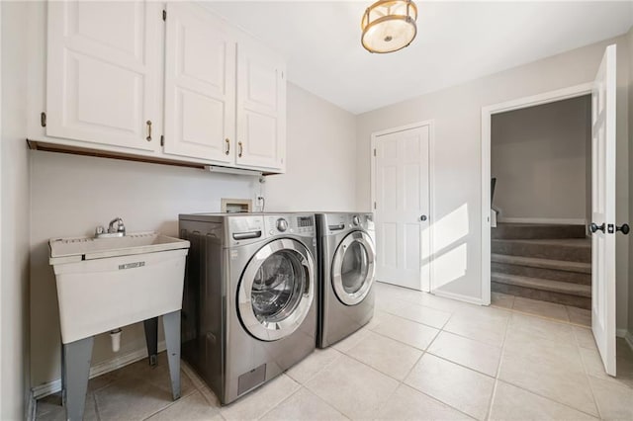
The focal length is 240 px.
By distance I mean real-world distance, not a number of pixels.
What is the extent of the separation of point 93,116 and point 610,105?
293 centimetres

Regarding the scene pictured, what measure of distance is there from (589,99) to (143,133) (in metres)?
5.80

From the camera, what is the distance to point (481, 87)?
8.29ft

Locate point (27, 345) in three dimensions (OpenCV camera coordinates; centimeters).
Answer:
(-145, 68, 118)

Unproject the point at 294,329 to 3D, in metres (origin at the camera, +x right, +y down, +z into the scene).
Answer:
(-0.14, 0.75, 1.48)

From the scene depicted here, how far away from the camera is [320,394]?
51.3 inches

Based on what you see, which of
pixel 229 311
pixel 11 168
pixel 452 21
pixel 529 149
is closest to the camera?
pixel 11 168

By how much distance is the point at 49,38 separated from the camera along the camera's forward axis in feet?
3.55

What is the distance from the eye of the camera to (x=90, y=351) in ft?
3.41

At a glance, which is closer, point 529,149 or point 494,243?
point 494,243

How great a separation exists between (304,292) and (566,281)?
9.99ft

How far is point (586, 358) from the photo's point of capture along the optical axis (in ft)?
5.22

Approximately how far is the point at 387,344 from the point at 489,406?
2.22 ft

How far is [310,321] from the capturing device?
1601 millimetres

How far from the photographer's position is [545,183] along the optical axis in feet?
13.0

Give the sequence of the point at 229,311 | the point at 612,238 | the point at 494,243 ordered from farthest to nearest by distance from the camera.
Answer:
the point at 494,243 → the point at 612,238 → the point at 229,311

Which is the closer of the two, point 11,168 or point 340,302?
point 11,168

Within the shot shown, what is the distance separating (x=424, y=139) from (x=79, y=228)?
3.29 m

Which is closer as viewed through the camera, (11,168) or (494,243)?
(11,168)

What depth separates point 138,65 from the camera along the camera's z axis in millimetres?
1331

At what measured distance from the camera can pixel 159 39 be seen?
140 cm

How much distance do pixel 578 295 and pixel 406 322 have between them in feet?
6.20

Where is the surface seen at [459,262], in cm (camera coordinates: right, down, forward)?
(162, 59, 266)
